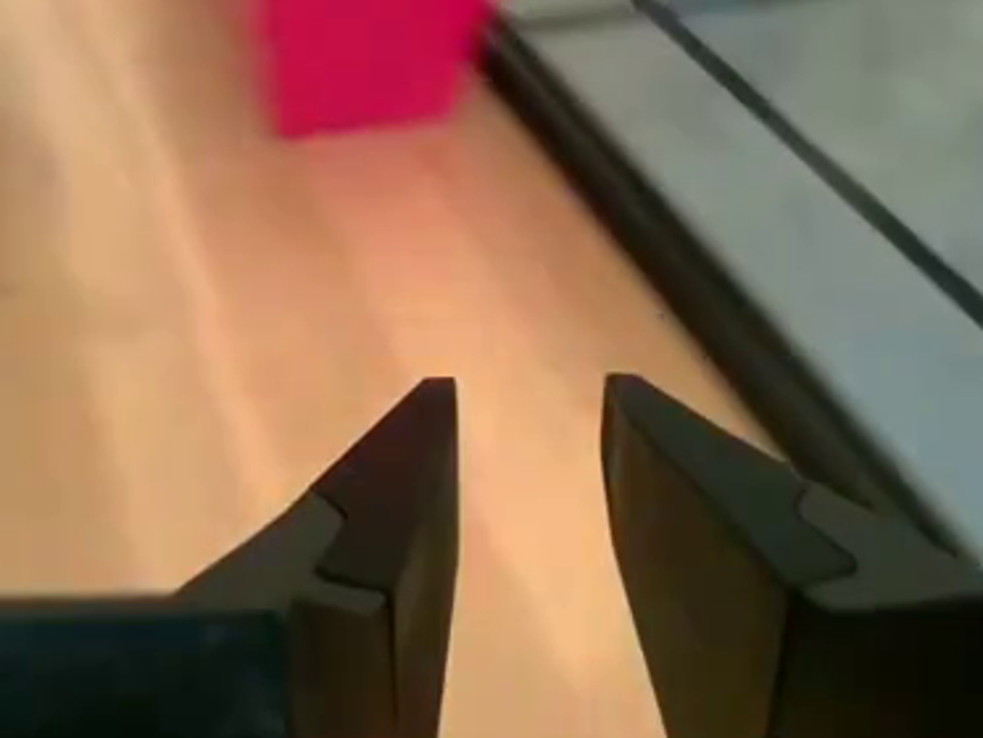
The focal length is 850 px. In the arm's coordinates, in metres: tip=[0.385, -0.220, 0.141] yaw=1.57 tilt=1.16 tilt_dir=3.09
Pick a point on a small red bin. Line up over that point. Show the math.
Small red bin: at (351, 43)
Going straight down, the gripper lands: below the image
Gap right in the image ≈ -0.040 m
Gap up in the image ≈ 0.226 m
Image right, in the arm's axes = (cos(yaw), sin(yaw)) = (cos(1.57), sin(1.57)) = (0.001, 1.000)
Image up, in the arm's axes = (-sin(yaw), cos(yaw)) = (-1.000, 0.001)
Move = gap right × image right + gap up × image up = -0.040 × (0.001, 1.000) + 0.226 × (-1.000, 0.001) = (-0.226, -0.040) m
New position = tip + move = (0.385, -0.220) + (-0.226, -0.040) = (0.159, -0.260) m
Length of the move = √((-0.226)² + (-0.040)²) = 0.230 m
Lined up before moving (within 0.02 m)? 0.230 ≥ 0.02, so no
